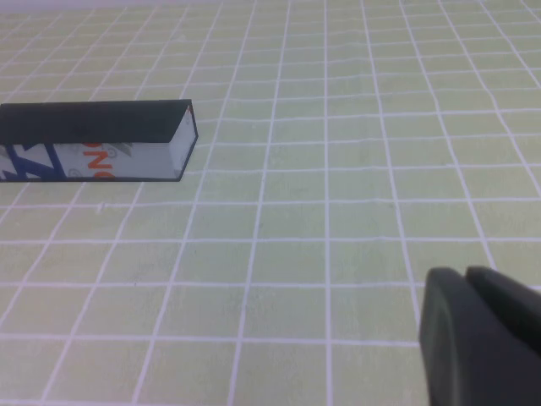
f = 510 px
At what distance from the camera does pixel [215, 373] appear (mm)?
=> 277 mm from the camera.
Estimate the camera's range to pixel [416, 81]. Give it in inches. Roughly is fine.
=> Approximately 21 in.
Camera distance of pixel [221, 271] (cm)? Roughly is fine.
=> Its depth is about 34 cm.
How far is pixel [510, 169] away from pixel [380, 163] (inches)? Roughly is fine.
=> My estimate is 4 in.
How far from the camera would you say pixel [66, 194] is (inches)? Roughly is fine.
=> It's 16 in away.
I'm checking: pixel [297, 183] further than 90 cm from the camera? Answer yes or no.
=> no
